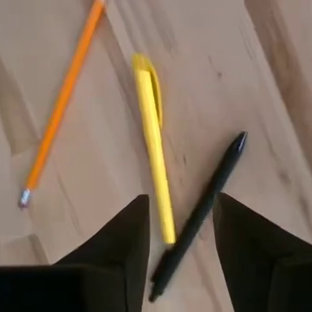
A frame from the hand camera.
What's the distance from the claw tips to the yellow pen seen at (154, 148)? roughly 9.2 cm
